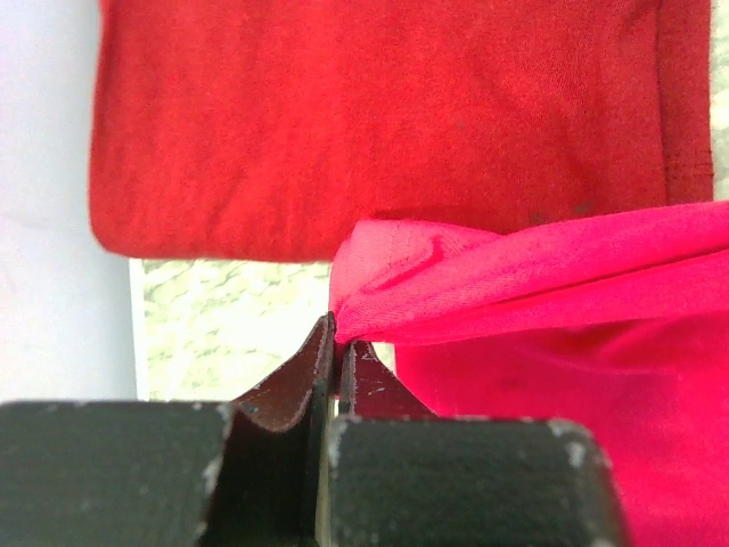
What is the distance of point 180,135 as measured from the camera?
0.213m

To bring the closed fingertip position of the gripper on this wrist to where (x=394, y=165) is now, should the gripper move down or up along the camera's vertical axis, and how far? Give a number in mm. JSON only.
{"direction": "up", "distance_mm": 58}

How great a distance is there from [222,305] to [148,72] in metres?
0.125

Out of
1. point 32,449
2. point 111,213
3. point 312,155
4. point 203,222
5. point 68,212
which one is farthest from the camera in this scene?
point 68,212

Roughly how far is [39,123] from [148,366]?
0.160 metres

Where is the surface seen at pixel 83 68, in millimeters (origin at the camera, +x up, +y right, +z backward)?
(136, -183, -289)

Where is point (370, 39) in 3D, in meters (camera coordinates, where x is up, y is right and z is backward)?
(0.091, 0.003, -0.170)

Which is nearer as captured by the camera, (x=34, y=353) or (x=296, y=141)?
(x=296, y=141)

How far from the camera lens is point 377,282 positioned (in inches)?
5.72

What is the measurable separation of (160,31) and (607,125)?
0.697 feet

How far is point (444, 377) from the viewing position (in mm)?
162

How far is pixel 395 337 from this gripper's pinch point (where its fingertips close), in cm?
1.8

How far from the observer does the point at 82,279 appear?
0.279 metres

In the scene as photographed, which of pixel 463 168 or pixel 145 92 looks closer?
pixel 463 168

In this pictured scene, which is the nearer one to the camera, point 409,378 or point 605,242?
point 605,242

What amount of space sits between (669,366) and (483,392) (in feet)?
0.194

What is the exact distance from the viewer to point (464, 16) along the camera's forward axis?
6.14 inches

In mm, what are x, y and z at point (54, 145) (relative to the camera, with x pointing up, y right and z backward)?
(80, -189, -270)

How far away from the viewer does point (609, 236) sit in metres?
0.126

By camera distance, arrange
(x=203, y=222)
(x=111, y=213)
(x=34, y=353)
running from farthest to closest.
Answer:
1. (x=34, y=353)
2. (x=111, y=213)
3. (x=203, y=222)

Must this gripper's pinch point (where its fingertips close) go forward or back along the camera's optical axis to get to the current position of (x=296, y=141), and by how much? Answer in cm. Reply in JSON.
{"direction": "forward", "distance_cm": 3.3}

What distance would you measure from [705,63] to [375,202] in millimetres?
111

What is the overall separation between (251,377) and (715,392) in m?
0.192

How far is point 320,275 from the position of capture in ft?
0.690

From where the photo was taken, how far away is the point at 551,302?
13.3 centimetres

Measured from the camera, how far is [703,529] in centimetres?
14.1

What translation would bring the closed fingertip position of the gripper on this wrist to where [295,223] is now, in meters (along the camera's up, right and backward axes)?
(0.039, -0.022, -0.036)
